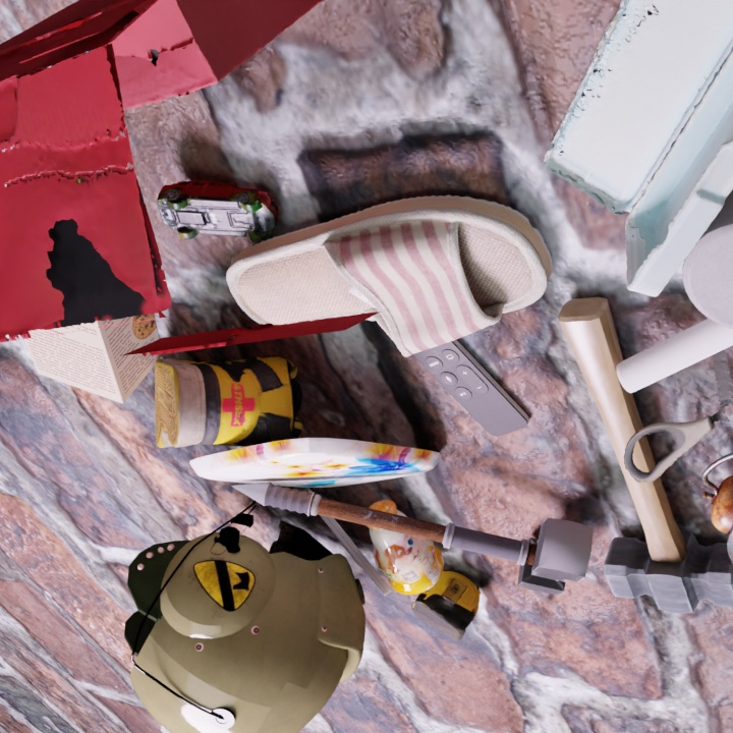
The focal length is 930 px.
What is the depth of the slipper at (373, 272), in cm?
69.4
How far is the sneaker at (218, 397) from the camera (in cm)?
86.9
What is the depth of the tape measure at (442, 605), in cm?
99.9
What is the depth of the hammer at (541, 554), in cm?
84.8
